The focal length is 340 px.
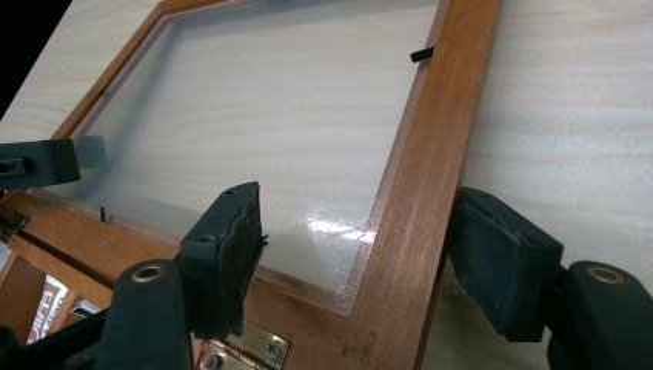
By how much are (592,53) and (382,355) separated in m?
0.132

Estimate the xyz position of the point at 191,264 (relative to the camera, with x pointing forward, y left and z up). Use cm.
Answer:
(6.5, 2.6, -1.5)

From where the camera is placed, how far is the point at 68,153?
180 millimetres

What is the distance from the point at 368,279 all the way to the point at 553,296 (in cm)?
3.6

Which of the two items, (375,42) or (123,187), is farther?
(123,187)

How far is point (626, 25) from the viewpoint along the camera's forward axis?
4.75 inches

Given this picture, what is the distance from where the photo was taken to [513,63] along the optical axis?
13.5cm

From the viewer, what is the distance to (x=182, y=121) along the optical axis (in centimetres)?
22.5

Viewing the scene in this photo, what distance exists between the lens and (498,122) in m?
0.130

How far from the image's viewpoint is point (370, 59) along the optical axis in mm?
170

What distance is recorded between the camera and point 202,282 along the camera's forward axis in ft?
0.213

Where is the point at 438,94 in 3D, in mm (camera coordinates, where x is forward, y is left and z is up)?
(91, -31, 24)

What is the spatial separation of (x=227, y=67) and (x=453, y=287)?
193 millimetres

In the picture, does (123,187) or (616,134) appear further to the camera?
(123,187)

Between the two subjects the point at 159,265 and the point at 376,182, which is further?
the point at 376,182

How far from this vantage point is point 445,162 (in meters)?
0.082

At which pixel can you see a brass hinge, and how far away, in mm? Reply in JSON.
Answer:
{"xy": [250, 347], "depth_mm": 79}

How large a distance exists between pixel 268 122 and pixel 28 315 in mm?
154
